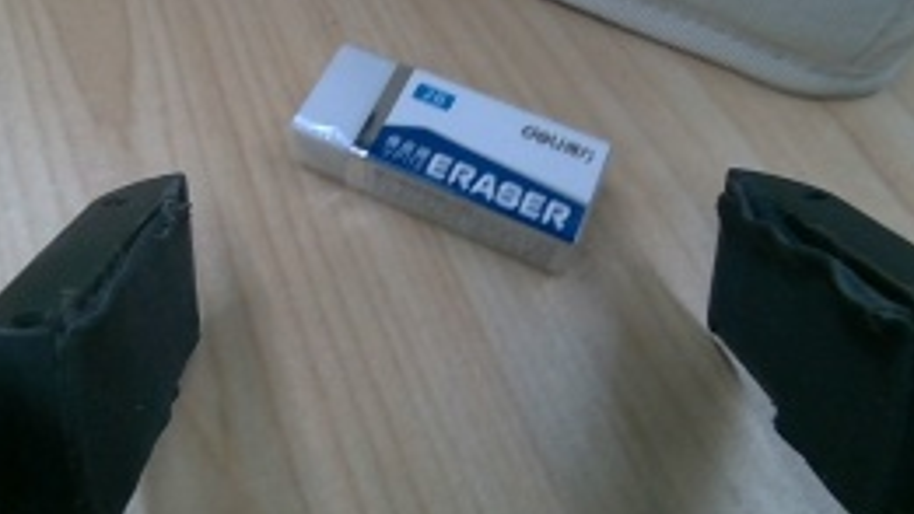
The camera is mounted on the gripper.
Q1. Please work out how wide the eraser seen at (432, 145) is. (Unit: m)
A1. around 0.019 m

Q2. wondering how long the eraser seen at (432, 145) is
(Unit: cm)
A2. around 4.2 cm

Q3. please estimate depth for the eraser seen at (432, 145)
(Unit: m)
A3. around 0.105 m

